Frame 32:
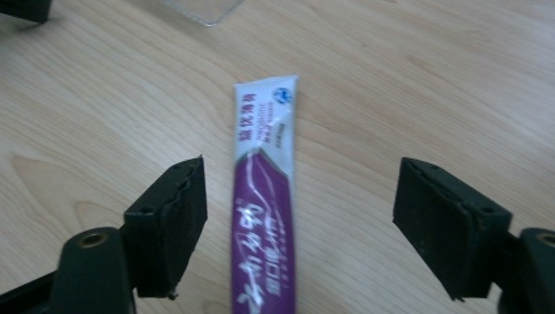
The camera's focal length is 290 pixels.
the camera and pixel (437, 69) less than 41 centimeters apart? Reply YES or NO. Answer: YES
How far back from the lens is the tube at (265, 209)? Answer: 15 centimeters
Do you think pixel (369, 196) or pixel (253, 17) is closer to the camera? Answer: Pixel (369, 196)
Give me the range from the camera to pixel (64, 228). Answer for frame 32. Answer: 16 centimeters
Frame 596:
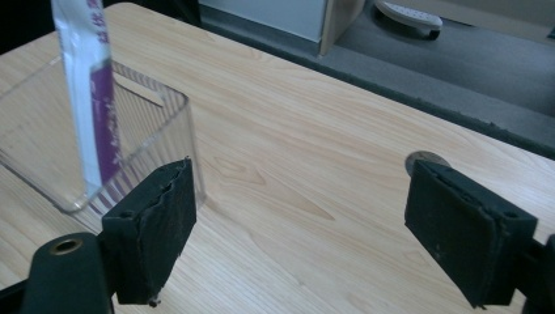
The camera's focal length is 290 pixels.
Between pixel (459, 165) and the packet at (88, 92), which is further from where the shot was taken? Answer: Pixel (459, 165)
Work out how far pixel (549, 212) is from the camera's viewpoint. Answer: 27 centimeters
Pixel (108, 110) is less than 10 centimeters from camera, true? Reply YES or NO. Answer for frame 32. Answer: NO
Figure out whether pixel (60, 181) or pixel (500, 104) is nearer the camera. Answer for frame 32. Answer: Pixel (60, 181)
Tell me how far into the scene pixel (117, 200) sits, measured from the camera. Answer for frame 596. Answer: 15 centimeters
